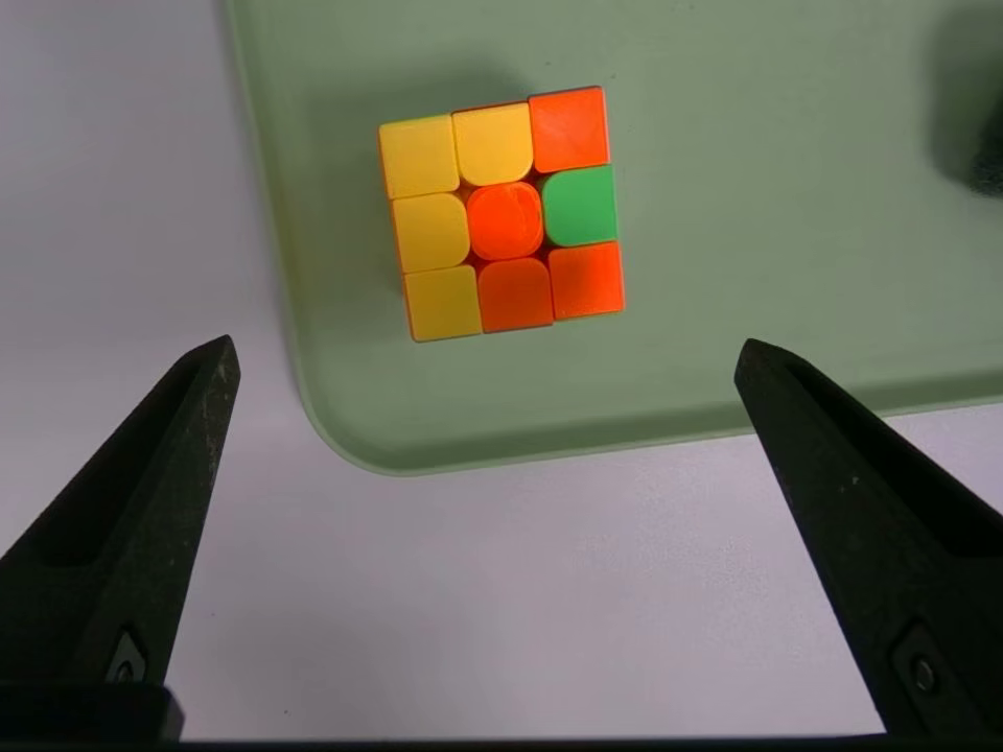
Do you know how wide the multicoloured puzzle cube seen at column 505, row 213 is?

Around 5.5 cm

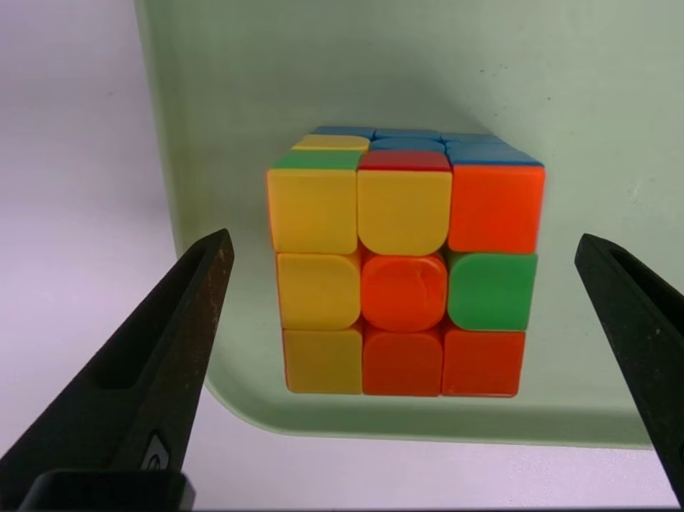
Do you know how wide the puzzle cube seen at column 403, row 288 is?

Around 1.8 cm

